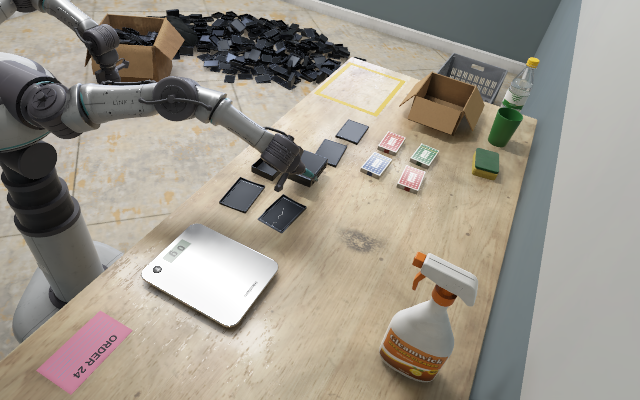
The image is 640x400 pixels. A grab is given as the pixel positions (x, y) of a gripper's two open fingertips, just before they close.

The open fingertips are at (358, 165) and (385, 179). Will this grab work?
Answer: Yes

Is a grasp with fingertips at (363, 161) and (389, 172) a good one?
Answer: Yes

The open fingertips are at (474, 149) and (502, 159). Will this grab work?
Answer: No

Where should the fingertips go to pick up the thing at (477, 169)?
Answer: [[470, 160], [498, 176]]

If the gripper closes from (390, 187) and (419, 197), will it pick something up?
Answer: No

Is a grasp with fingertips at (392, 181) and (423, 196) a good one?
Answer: Yes

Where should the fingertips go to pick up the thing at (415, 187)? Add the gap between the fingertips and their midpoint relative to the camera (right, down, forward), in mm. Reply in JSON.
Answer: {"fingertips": [[397, 175], [424, 186]], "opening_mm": 74, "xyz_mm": [239, -50, 1123]}

